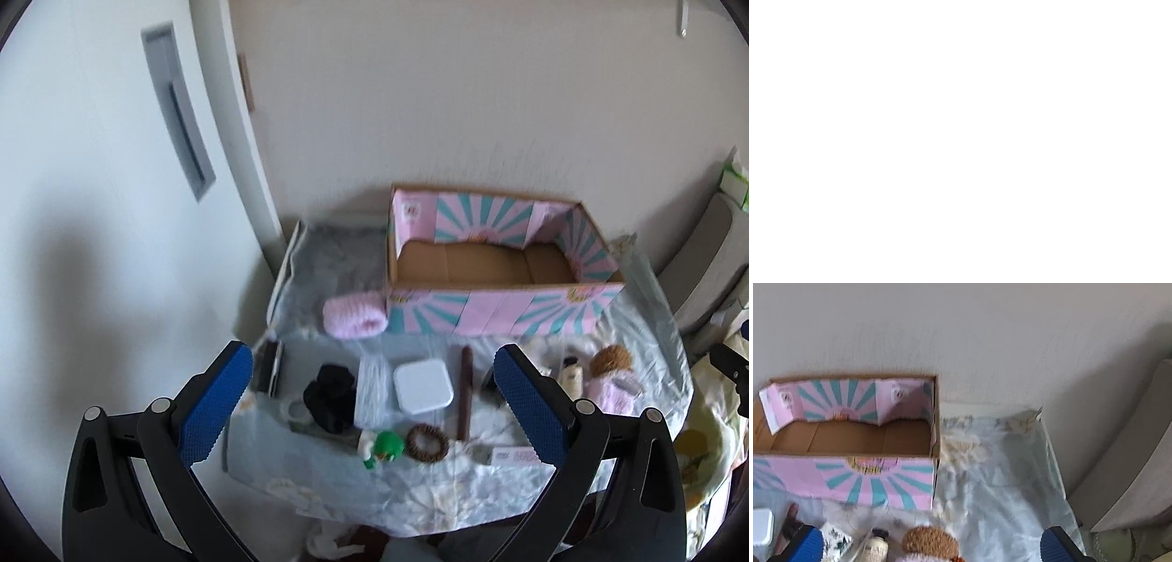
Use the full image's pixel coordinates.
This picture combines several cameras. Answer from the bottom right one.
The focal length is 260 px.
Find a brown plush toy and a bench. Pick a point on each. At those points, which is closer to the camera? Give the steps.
Brown plush toy: pixel (931, 541), depth ≈ 26.8 cm
Bench: pixel (998, 488), depth ≈ 35.9 cm
Depths: 26.8 < 35.9
Closer: brown plush toy
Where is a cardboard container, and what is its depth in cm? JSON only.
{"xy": [863, 473], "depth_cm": 29.8}
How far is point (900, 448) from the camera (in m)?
0.406
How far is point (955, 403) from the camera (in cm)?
43.8
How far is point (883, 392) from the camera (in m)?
0.399
